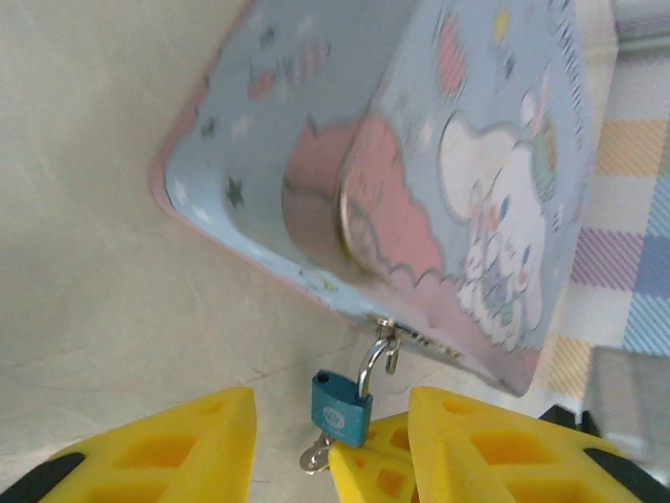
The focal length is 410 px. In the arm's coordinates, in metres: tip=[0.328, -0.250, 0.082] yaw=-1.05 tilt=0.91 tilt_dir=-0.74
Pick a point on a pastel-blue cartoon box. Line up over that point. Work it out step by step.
Pastel-blue cartoon box: at (419, 169)
Spot straight below the gripper: (179, 338)
Offset right in the picture ~ 0.012 m
Offset up in the picture ~ 0.053 m
Picture right, in the arm's axes = (cos(yaw), sin(yaw)) = (cos(-1.05), sin(-1.05)) = (0.498, -0.867)
Picture up, in the arm's axes = (-sin(yaw), cos(yaw)) = (0.867, 0.498)
Move = offset right * picture right + offset up * picture up = 0.012 * (0.498, -0.867) + 0.053 * (0.867, 0.498) = (0.052, 0.016) m
Goal = tip + move = (0.328, -0.250) + (0.052, 0.016) = (0.380, -0.234) m
Distance to move = sqrt(0.052**2 + 0.016**2) = 0.054 m
Lined up to begin with (within 0.02 m)? 0.054 >= 0.02, so no
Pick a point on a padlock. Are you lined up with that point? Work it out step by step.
Padlock: at (340, 410)
Spot straight below the gripper: (179, 338)
Offset right in the picture ~ 0.046 m
Offset up in the picture ~ -0.038 m
Picture right, in the arm's axes = (cos(yaw), sin(yaw)) = (cos(-1.05), sin(-1.05)) = (0.498, -0.867)
Picture up, in the arm's axes = (-sin(yaw), cos(yaw)) = (0.867, 0.498)
Move = offset right * picture right + offset up * picture up = 0.046 * (0.498, -0.867) + (-0.038) * (0.867, 0.498) = (-0.010, -0.059) m
Goal = tip + move = (0.328, -0.250) + (-0.010, -0.059) = (0.318, -0.309) m
Distance to move = sqrt((-0.010)**2 + (-0.059)**2) = 0.060 m
Lined up (within 0.02 m)? 0.060 >= 0.02, so no
